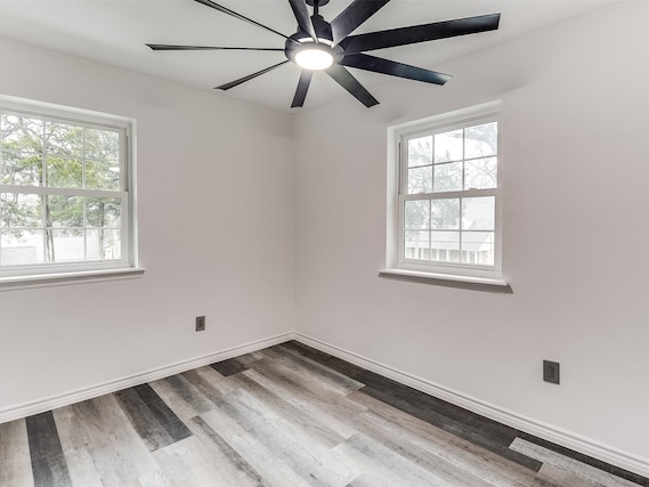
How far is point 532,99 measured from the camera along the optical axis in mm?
2084

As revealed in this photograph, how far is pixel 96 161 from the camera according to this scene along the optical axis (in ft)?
8.54

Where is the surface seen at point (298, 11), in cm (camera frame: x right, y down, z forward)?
(-10, -87, 128)

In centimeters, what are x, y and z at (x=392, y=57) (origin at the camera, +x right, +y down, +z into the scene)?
(47, -129, 237)

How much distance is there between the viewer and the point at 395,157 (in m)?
2.88

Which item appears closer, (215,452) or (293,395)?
(215,452)

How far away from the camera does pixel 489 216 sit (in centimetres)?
237

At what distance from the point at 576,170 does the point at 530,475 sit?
1641mm

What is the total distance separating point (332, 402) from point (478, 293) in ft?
4.19

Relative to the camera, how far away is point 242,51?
91.0 inches

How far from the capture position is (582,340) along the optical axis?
194 centimetres

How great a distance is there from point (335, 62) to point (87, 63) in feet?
6.41

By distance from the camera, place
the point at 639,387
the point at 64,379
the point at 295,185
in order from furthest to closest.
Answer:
the point at 295,185, the point at 64,379, the point at 639,387

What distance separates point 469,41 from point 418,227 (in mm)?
1311

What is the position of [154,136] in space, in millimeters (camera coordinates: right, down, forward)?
(-1372, -864, 2741)

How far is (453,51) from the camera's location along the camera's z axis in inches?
91.2

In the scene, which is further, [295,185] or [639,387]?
[295,185]

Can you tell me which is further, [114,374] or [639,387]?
[114,374]

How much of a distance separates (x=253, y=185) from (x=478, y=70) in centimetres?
213

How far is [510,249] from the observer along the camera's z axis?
2194 mm

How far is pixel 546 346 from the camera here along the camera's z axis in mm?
2059

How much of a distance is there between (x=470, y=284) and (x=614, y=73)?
1.40 m

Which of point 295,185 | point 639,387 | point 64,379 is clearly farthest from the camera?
point 295,185
